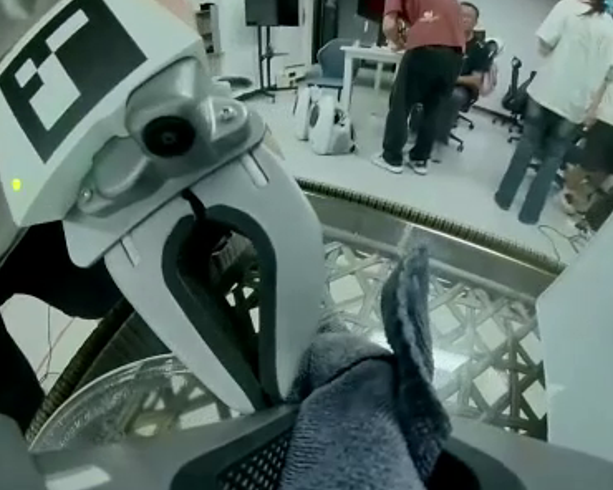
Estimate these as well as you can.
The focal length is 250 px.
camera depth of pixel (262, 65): 3.16 m
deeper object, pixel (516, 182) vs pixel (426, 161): pixel (426, 161)
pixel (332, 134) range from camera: 1.69 m
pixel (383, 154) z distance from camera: 1.74 m
